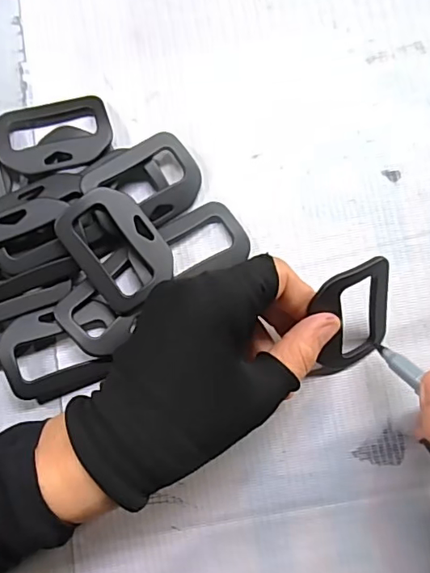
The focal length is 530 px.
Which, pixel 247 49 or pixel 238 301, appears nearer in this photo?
pixel 238 301

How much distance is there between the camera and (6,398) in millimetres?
261

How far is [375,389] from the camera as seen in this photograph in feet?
0.895

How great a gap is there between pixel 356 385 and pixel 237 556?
0.104 metres

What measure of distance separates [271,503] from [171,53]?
0.250 metres

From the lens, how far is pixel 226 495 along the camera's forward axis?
0.258 m

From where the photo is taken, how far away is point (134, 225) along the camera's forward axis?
10.48 inches

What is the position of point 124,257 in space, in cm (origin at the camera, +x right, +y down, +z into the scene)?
(-4.8, -1.5, 27.7)

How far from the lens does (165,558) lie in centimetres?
25.1

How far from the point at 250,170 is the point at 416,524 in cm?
20.1

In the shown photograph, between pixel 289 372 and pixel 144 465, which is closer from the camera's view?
pixel 144 465

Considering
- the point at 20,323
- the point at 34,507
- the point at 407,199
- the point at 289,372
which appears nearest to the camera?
the point at 34,507

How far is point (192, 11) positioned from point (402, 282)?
7.61 inches

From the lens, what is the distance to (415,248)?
0.288 metres

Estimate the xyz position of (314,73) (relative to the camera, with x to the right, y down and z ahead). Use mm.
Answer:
(55, -119, 306)

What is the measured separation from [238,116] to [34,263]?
13.7 centimetres

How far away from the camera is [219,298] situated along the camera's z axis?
0.205 meters

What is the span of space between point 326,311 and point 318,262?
0.169ft

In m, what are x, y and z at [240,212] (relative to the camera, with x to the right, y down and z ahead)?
(0.013, -0.039, 0.288)

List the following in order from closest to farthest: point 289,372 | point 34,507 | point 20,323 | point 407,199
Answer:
point 34,507 < point 289,372 < point 20,323 < point 407,199

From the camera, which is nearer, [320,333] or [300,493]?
[320,333]

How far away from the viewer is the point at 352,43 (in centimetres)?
31.1

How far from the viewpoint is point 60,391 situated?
0.259 meters
